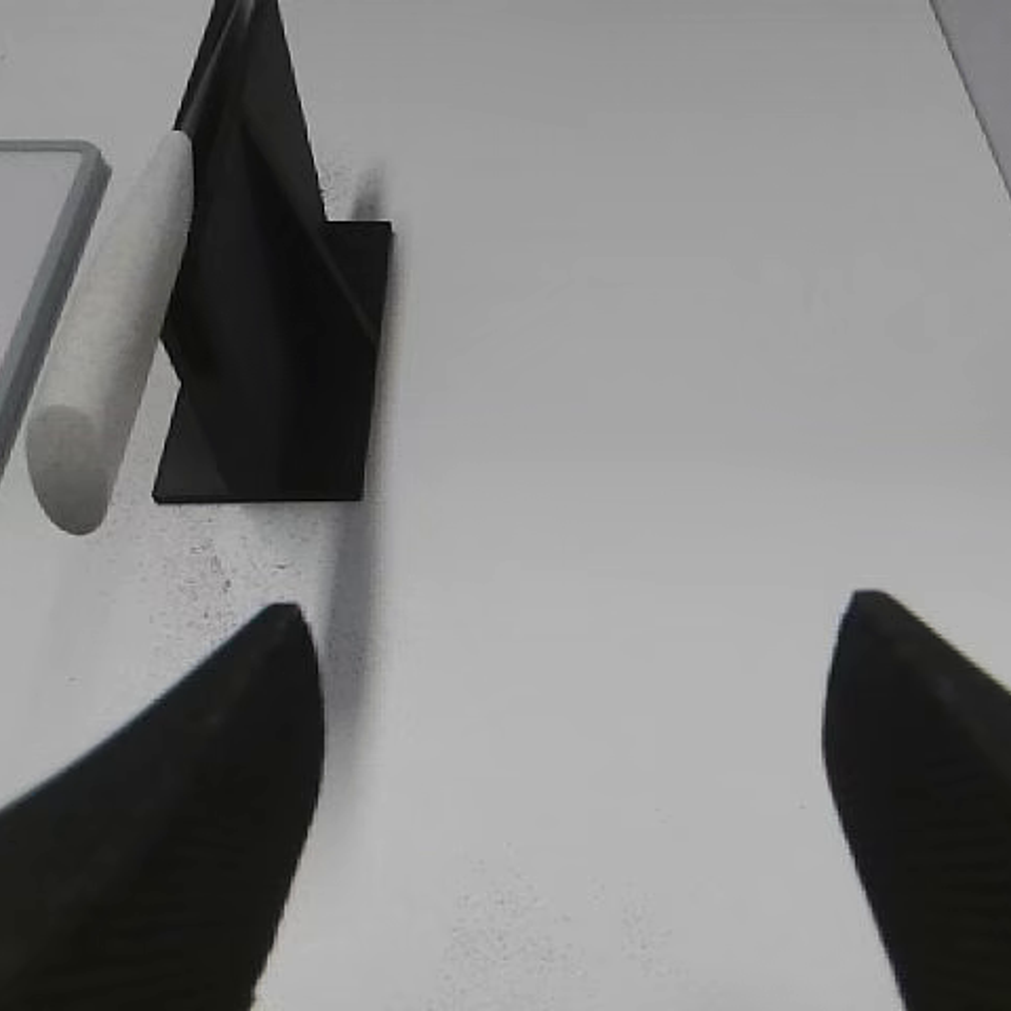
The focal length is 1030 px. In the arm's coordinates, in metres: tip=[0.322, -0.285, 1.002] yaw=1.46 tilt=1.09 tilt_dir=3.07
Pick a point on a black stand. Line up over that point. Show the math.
Black stand: at (270, 319)
Going straight down, the gripper lands: below the image
Offset right in the image ≈ -0.123 m
Offset up in the image ≈ 0.227 m
Image right, in the arm's axes = (cos(yaw), sin(yaw)) = (cos(1.46), sin(1.46)) = (0.111, 0.994)
Image up, in the arm's axes = (-sin(yaw), cos(yaw)) = (-0.994, 0.111)
Move = offset right × image right + offset up × image up = -0.123 × (0.111, 0.994) + 0.227 × (-0.994, 0.111) = (-0.239, -0.097) m
New position = tip + move = (0.322, -0.285) + (-0.239, -0.097) = (0.083, -0.382) m
Length of the move = √((-0.239)² + (-0.097)²) = 0.258 m
Already lined up (within 0.02 m)? 0.258 ≥ 0.02, so no
